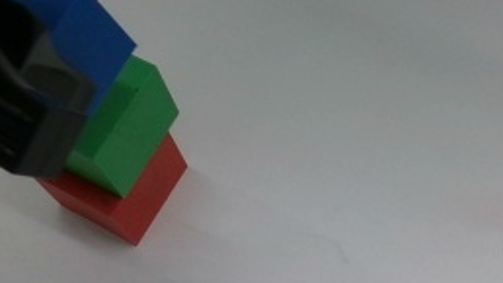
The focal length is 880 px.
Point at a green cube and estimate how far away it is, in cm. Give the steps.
Location: (131, 121)
Edges: (93, 182), (159, 74)
Apparent size = √((159 − 93)² + (182 − 74)²) = 127 px
Actual size ≈ 5.8 cm
Distance from the camera = focal length × actual size ÷ apparent size = 880 × 5.8 ÷ 127 = 40.2 cm
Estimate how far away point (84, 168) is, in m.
0.404
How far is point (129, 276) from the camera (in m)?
0.452
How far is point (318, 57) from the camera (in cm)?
50.3
